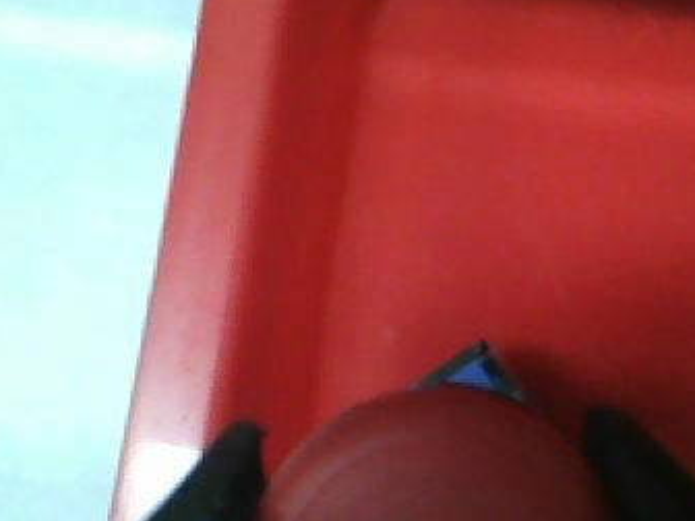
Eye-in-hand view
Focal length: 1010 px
(1) Checking: how far is the spot at (309, 439) from my camera right now? Measure in m. Round it.
Solution: About 0.10m.
(2) What's the camera depth reading for the spot at (547, 387)? Measure in m. Round it.
Solution: About 0.18m.
(3) How far apart are the spot at (92, 352) and the spot at (675, 89) in real space, point to point? Measure in m. Round it.
Solution: About 0.12m.
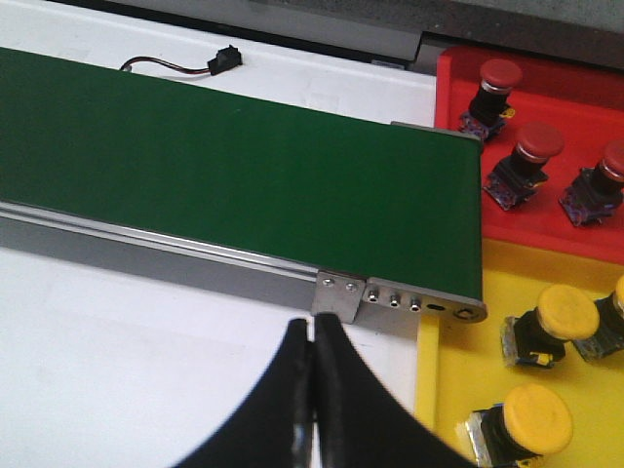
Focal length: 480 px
(4) Checking: how far is the spot at (115, 244) from my camera right now? Measure in m. Round it.
Solution: About 0.40m.
(5) What's the camera depth reading for the spot at (373, 89)? Measure in m. Round it.
Solution: About 0.53m.
(6) How far apart are the spot at (346, 43) and the spot at (115, 244) in real space, point to point? Measure in m. Round it.
Solution: About 0.34m.
